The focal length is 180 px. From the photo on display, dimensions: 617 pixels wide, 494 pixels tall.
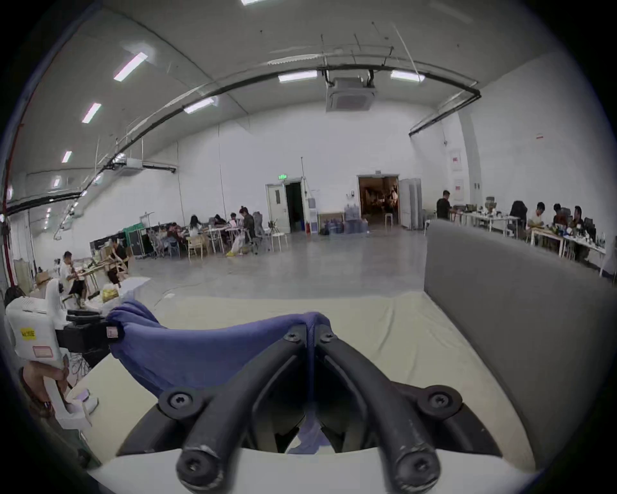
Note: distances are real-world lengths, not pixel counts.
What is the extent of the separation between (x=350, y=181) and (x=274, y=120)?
387.2 centimetres

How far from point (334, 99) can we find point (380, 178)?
159.19 inches

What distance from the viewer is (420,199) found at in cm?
529.1

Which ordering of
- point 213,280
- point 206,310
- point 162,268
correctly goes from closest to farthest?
1. point 206,310
2. point 213,280
3. point 162,268

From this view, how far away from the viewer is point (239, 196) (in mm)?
6860

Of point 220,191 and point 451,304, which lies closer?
point 451,304

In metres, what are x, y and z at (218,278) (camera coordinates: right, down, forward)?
(-1.775, 0.609, 3.278)

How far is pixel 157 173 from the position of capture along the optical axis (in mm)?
6901

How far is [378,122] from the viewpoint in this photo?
5.601 meters

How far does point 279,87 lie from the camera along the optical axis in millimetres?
4490

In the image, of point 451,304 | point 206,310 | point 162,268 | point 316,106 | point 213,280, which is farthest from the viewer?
point 316,106

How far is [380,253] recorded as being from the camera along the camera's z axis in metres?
3.844

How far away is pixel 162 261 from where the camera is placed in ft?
15.714

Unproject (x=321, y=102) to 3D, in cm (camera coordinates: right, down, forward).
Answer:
(51.6, -558.7, 563.0)

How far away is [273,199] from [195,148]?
4.631 meters

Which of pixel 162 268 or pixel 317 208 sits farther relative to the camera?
pixel 317 208

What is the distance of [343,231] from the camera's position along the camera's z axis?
6210 mm

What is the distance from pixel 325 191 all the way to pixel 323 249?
289.5 cm

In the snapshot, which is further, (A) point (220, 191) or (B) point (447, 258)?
(A) point (220, 191)

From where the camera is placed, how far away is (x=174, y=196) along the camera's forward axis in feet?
23.328

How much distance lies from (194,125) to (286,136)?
13.689 ft

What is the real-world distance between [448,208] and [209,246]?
22.980ft

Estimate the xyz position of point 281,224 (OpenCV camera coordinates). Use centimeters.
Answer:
(-104.2, -87.9, 701.4)
